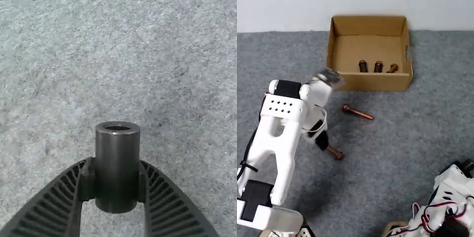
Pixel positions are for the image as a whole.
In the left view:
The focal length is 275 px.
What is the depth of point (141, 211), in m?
0.22
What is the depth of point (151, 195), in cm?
10.6
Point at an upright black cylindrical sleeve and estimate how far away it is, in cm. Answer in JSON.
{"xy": [117, 149], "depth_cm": 11.9}
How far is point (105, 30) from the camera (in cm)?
30.1
